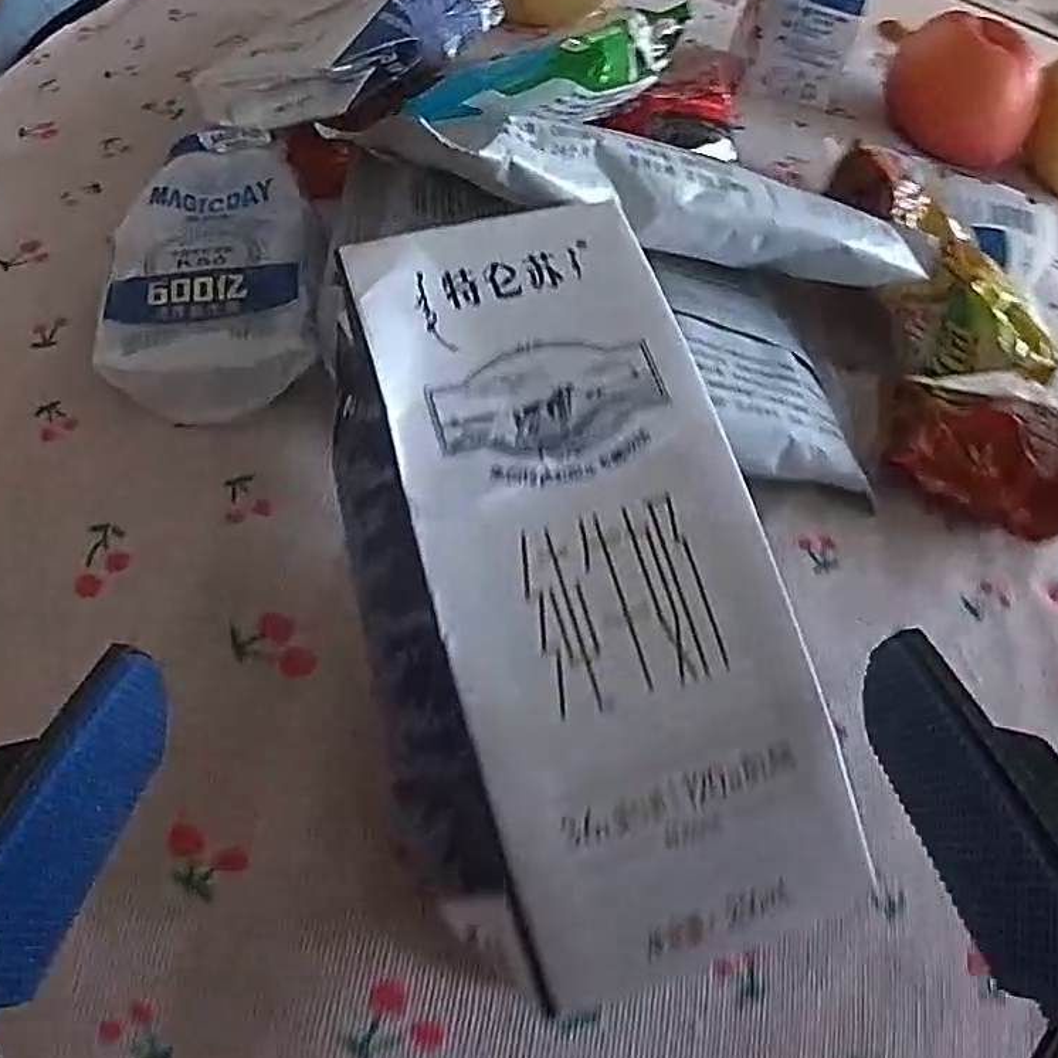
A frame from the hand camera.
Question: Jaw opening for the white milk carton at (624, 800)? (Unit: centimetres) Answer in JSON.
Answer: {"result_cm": 6.2}

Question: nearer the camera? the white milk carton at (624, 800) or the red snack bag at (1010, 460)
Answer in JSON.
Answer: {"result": "white milk carton"}

